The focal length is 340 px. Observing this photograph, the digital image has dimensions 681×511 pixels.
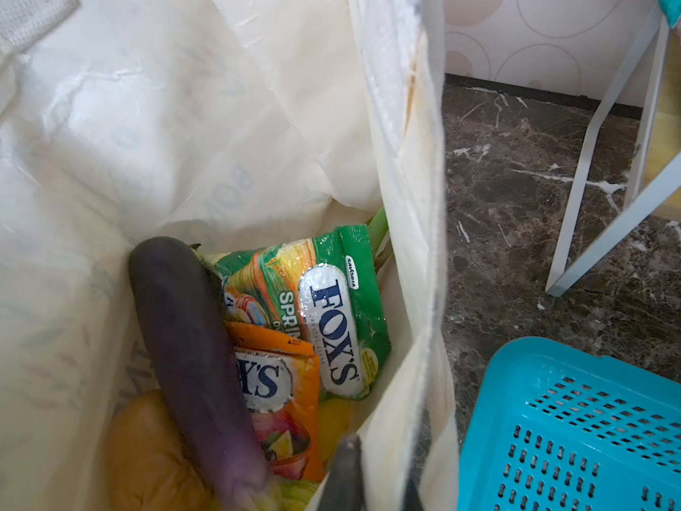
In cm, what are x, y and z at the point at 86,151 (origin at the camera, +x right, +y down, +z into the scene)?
(-14.4, -5.5, 20.7)

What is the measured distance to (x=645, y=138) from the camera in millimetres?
181

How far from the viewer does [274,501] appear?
0.197m

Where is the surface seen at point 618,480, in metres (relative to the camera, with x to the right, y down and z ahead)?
(0.226, 0.170, 0.250)

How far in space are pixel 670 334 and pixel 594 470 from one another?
135mm

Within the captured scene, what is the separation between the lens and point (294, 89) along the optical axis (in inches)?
7.76

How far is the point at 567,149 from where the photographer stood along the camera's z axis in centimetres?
36.5

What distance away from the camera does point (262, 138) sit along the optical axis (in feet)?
0.770

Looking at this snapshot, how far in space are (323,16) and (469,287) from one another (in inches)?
10.32

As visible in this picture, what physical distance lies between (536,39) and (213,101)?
0.390 meters

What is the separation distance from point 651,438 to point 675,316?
0.132m

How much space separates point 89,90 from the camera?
190mm

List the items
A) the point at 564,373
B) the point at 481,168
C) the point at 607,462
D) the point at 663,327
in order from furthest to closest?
the point at 481,168 > the point at 663,327 > the point at 607,462 > the point at 564,373

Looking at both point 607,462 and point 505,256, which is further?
point 505,256

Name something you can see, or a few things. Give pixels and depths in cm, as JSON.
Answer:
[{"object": "purple eggplant", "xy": [197, 368], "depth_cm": 20.8}, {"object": "orange packet", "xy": [280, 394], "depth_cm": 21.7}, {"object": "green packet", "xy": [322, 315], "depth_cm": 22.6}]

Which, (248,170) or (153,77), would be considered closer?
(153,77)

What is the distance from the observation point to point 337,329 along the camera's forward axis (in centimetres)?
22.4

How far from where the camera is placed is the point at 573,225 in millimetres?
332
